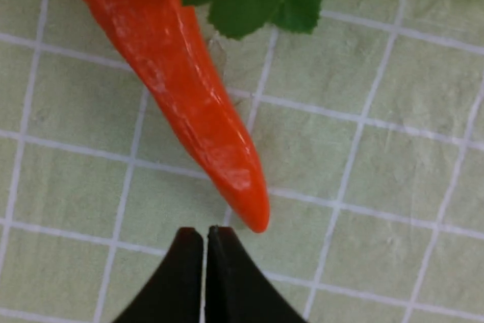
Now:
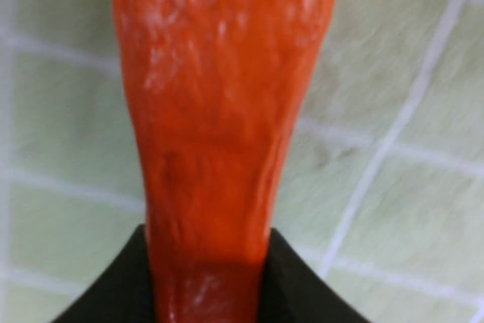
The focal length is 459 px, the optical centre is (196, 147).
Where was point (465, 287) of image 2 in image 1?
[320, 196]
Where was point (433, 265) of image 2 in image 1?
[297, 182]
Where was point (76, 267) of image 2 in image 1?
[63, 214]
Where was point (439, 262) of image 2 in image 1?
[300, 179]
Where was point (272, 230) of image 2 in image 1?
on the gripper
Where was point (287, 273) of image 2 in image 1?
on the gripper
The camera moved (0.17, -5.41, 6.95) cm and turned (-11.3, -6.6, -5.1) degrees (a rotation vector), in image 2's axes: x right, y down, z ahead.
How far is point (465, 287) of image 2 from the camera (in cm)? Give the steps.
In image 1: (320, 196)
Lens distortion: small
With the camera's turn undone = (320, 196) rotated by (11.3, 6.6, 5.1) degrees = (377, 119)
Shift in y = 119 − 287 = -168 px
Pixels from centre = 119 − 147 = -28 px
Depth = (focal length × move down − pixels from centre × move ahead) / shift = (459 × (-5.41) − (-28) × 6.95) / (-168) = (-2483.19 − (-194.6)) / (-168) = -2288.59 / (-168) = 13.6 cm
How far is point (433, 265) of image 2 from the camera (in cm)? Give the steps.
In image 1: (297, 182)
Lens distortion: small
With the camera's turn undone = (297, 182) rotated by (11.3, 6.6, 5.1) degrees = (355, 102)
Shift in y = 102 − 265 = -163 px
Pixels from centre = 102 − 147 = -45 px
Depth = (focal length × move down − pixels from centre × move ahead) / shift = (459 × (-5.41) − (-45) × 6.95) / (-163) = (-2483.19 − (-312.75)) / (-163) = -2170.44 / (-163) = 13.3 cm
